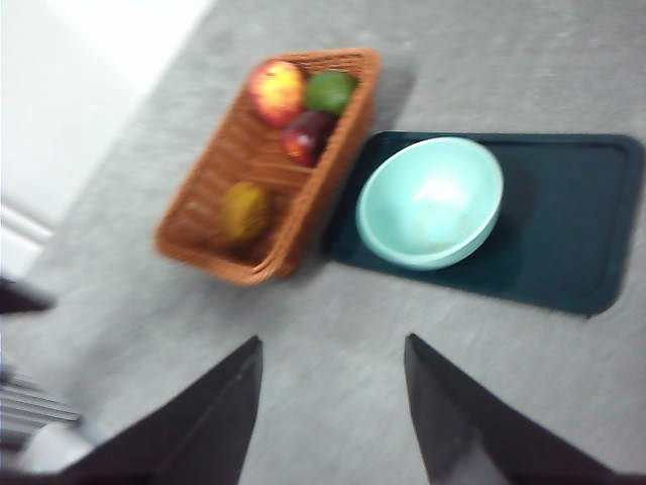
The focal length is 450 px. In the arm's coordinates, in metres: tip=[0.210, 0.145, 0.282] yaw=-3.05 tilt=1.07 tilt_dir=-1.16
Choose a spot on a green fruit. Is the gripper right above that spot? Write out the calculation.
Green fruit: pixel (328, 91)
Where the gripper would land: (519, 480)
Error right in the picture ≈ -0.100 m
Error up in the picture ≈ 0.376 m
Picture right, in the arm's axes = (cos(yaw), sin(yaw)) = (cos(-3.05), sin(-3.05)) = (-0.996, -0.091)
Picture up, in the arm's axes = (-sin(yaw), cos(yaw)) = (0.091, -0.996)
Move = error right × picture right + error up × picture up = -0.100 × (-0.996, -0.091) + 0.376 × (0.091, -0.996) = (0.134, -0.365) m
Target = tip + move = (0.210, 0.145) + (0.134, -0.365) = (0.344, -0.220) m
Distance to move = √(0.134² + (-0.365)²) = 0.389 m
Lined up (within 0.02 m)? 0.389 ≥ 0.02, so no
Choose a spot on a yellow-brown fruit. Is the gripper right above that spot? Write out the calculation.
Yellow-brown fruit: pixel (245, 209)
Where the gripper would land: (519, 480)
Error right in the picture ≈ -0.205 m
Error up in the picture ≈ 0.258 m
Picture right, in the arm's axes = (cos(yaw), sin(yaw)) = (cos(-3.05), sin(-3.05)) = (-0.996, -0.091)
Picture up, in the arm's axes = (-sin(yaw), cos(yaw)) = (0.091, -0.996)
Move = error right × picture right + error up × picture up = -0.205 × (-0.996, -0.091) + 0.258 × (0.091, -0.996) = (0.228, -0.238) m
Target = tip + move = (0.210, 0.145) + (0.228, -0.238) = (0.438, -0.093) m
Distance to move = √(0.228² + (-0.238)²) = 0.330 m
Lined up (within 0.02 m)? 0.330 ≥ 0.02, so no
